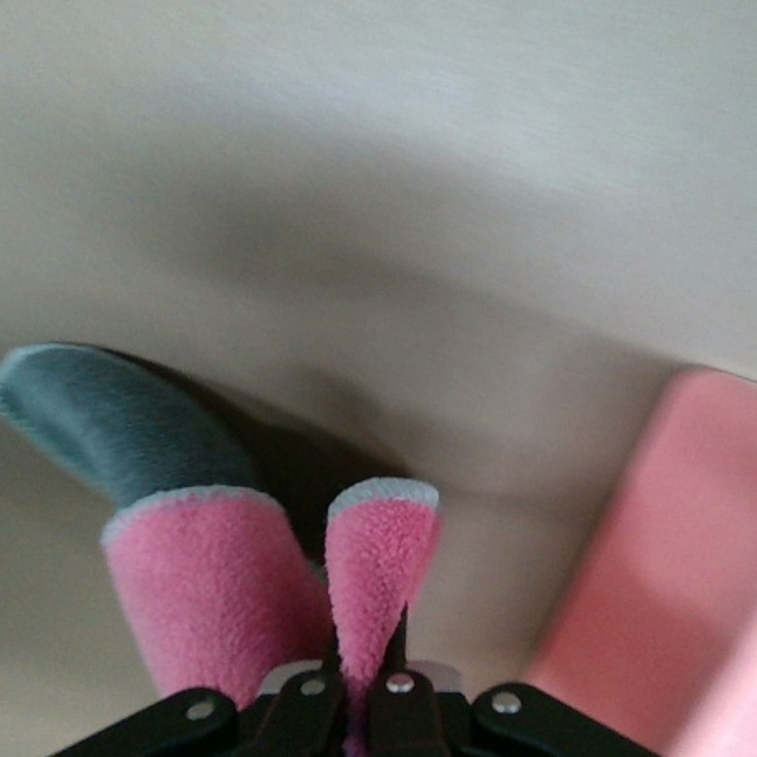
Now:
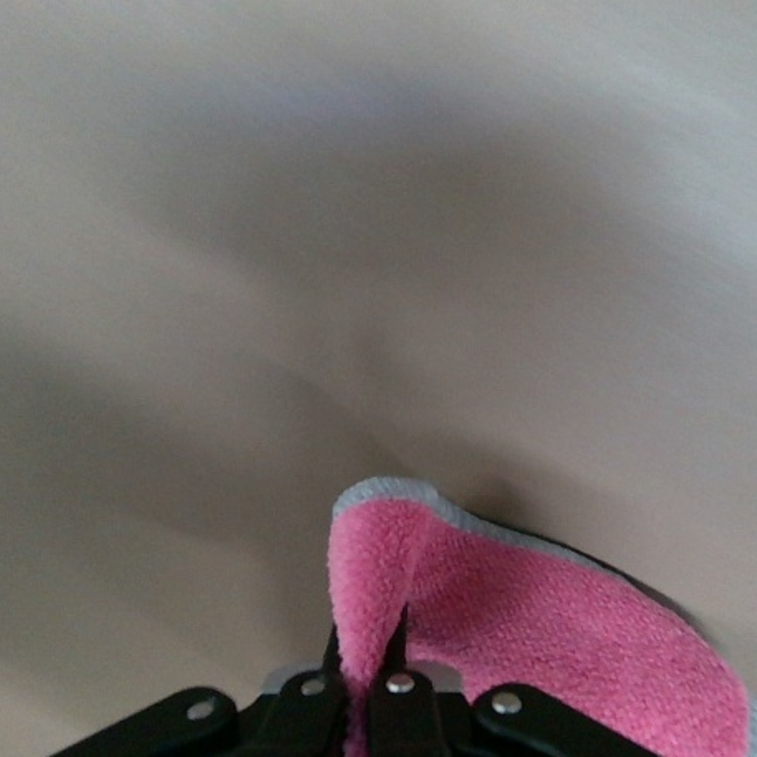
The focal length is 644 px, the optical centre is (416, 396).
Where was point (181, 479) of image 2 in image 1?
out of view
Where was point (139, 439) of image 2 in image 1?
out of view
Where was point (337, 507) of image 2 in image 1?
moved
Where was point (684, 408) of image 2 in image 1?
out of view
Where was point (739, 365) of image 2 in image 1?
out of view
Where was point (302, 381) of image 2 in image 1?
out of view
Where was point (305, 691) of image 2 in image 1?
on the gripper
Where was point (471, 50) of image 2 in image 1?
out of view
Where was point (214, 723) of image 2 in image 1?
on the gripper
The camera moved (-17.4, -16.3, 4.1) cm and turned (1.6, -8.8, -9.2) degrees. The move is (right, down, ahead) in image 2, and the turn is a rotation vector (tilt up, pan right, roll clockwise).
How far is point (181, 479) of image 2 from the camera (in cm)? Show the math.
In image 1: out of view, so can't triangulate
Depth by eye ≈ 18.4 cm
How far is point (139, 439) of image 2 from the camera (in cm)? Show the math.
In image 1: out of view, so can't triangulate
Depth by eye ≈ 18.1 cm
